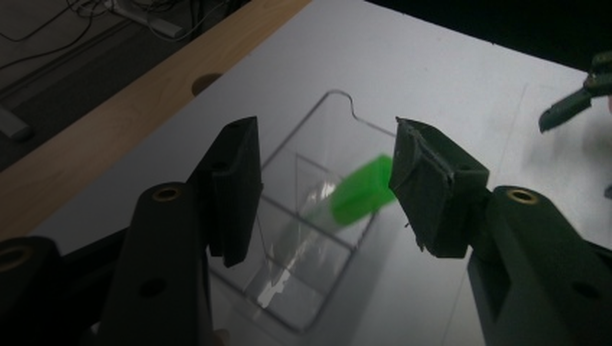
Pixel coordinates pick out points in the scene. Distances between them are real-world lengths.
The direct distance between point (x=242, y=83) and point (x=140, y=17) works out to 1.853 m.
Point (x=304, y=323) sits 0.210 m from the camera.
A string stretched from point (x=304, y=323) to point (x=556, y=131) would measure 0.320 m.
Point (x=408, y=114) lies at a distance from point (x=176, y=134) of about 0.238 m.
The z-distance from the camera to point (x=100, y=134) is 0.332 m.
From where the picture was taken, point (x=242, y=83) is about 0.357 m away.
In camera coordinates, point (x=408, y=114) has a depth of 0.328 m.
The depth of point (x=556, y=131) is 0.322 m.
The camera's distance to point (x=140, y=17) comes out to 1.787 m.
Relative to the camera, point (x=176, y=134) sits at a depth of 0.308 m.
